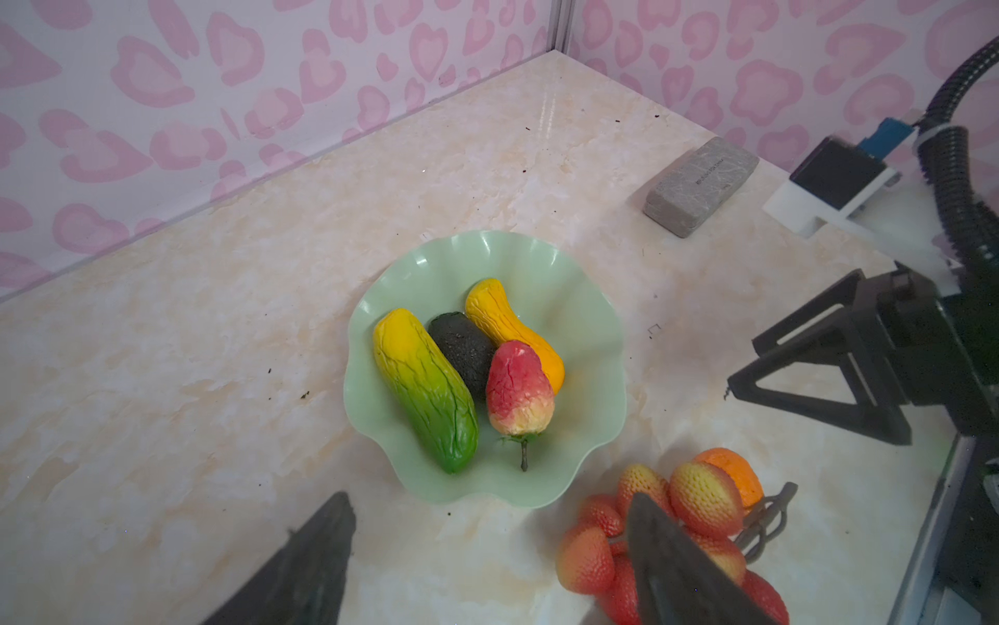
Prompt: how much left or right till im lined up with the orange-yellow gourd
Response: 1.7cm to the right.

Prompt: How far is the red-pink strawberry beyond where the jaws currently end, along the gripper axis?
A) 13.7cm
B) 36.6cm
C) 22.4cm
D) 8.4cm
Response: A

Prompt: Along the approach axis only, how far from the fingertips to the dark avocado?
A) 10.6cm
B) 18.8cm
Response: B

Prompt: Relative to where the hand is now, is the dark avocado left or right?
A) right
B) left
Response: B

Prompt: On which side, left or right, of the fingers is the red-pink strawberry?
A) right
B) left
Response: A

